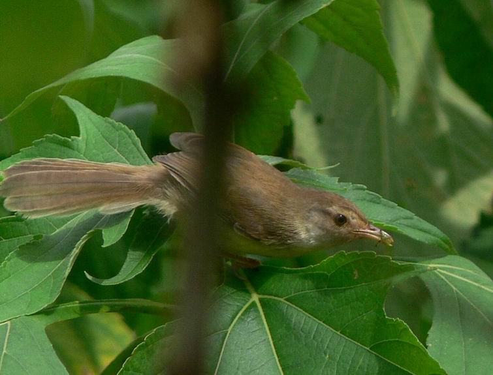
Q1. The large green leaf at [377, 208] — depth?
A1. 35.5 centimetres

